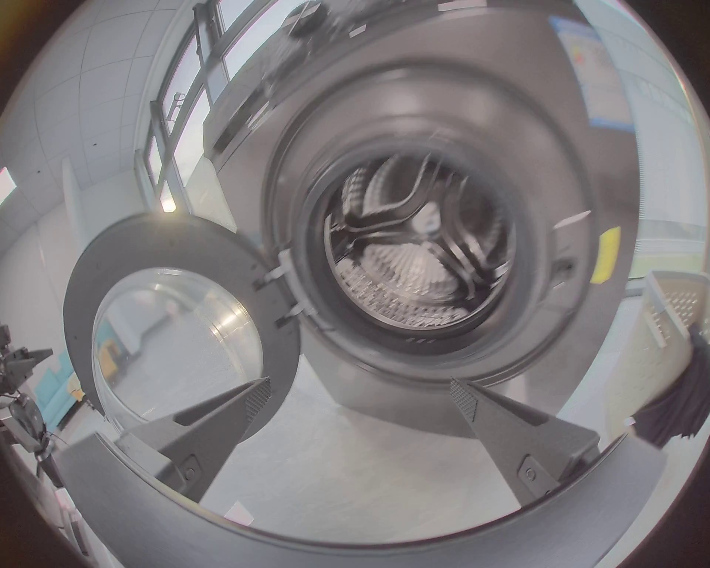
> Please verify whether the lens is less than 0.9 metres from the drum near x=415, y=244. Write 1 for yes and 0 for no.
1
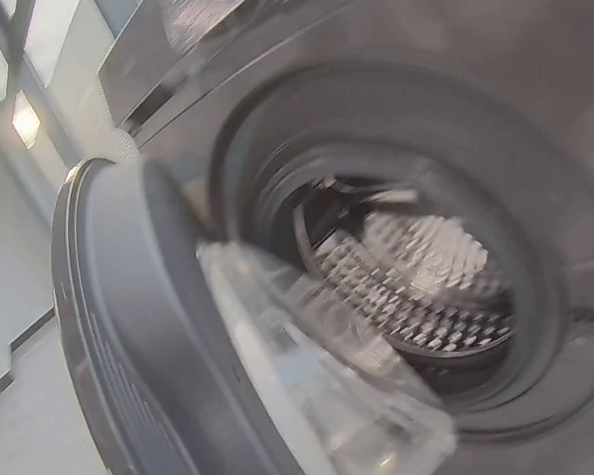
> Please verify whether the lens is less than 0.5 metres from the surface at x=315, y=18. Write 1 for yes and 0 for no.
1
